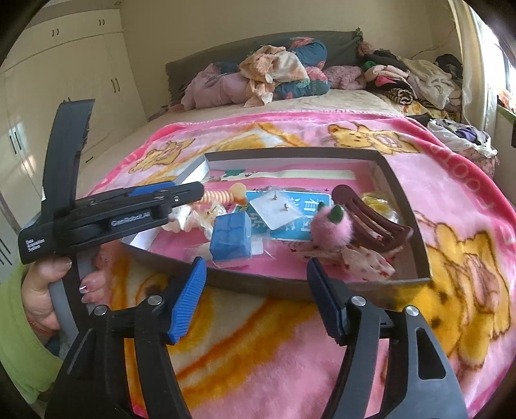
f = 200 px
Rebuilding this photo as paper cutout layers, should the pink fluffy pom-pom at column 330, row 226 be placed in front of the blue booklet?
Answer:
Yes.
Which fits the blank to make this false, closer to or farther from: 'the pink fluffy pom-pom is ___ the camera than the blue booklet'?
Answer:
Farther from.
